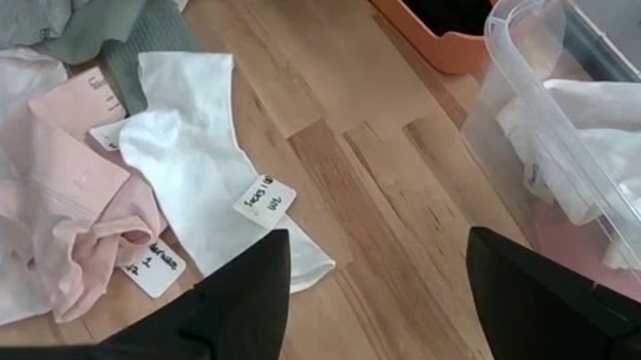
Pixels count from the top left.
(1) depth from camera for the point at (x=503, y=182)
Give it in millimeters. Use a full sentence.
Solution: The point at (x=503, y=182) is at a depth of 372 millimeters.
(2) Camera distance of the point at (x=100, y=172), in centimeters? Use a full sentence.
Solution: The range from the camera to the point at (x=100, y=172) is 33.8 centimeters.
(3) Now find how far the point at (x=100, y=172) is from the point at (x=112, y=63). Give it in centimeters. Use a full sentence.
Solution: The vector from the point at (x=112, y=63) to the point at (x=100, y=172) has a length of 12.6 centimeters.
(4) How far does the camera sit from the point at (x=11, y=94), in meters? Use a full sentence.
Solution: The distance between the lens and the point at (x=11, y=94) is 0.403 meters.
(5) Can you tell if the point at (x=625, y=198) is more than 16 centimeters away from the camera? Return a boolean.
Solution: True
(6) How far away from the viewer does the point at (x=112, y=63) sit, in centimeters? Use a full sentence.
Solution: Measured from the camera, the point at (x=112, y=63) is 41.0 centimeters away.
